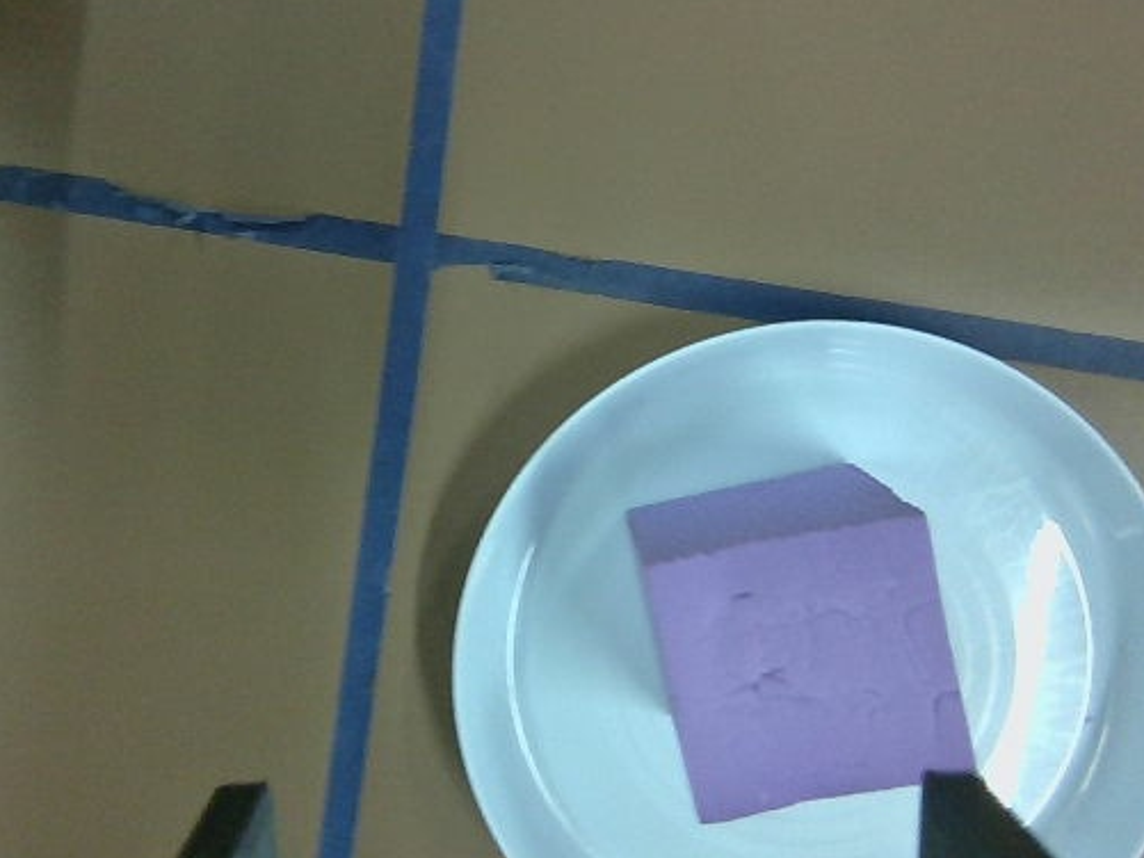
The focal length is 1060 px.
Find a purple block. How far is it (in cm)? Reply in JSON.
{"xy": [800, 637], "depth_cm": 23.3}
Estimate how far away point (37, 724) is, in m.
0.306
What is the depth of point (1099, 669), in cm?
28.2
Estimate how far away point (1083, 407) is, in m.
0.280
